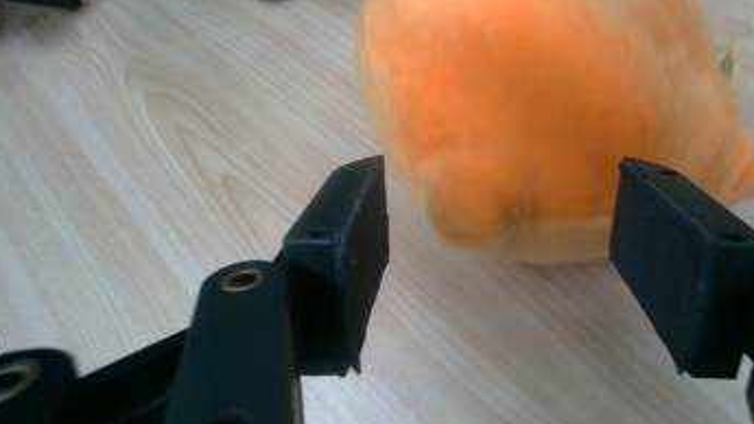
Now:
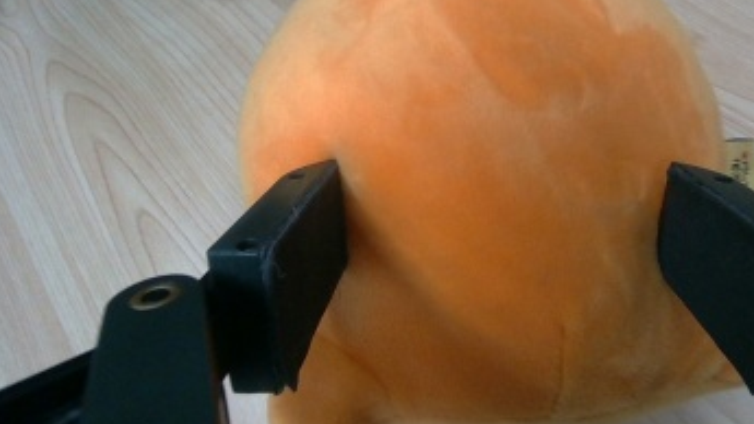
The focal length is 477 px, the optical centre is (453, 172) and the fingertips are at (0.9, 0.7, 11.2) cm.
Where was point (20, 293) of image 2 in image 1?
[131, 250]
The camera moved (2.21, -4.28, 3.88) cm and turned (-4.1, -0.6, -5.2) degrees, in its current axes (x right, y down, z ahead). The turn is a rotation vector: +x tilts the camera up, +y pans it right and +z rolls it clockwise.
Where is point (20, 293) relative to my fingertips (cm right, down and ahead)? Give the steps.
Same point in image 1: (131, 250)
Lens distortion: small
Corrected for the turn = (131, 250) rotated by (4.1, 0.6, 5.2) degrees = (136, 186)
Disparity in x = 136 - 20 = 116 px
Pixels from centre = 136 - 453 = -317 px
Depth = (focal length × move right - pixels from centre × move ahead) / disparity = (477 × 2.21 - (-317) × 3.88) / 116 = (1054.17 - (-1229.96)) / 116 = 2284.13 / 116 = 19.7 cm
Right of the camera ≈ -18.1 cm
Down from the camera ≈ 5.1 cm
From the fingertips = (right, down, depth) - fingertips = (-18.1, 5.1, 19.7) - (0.9, 0.7, 11.2) = (-19.0, 4.4, 8.5) cm
If I closed now, would that point be between the fingertips? no
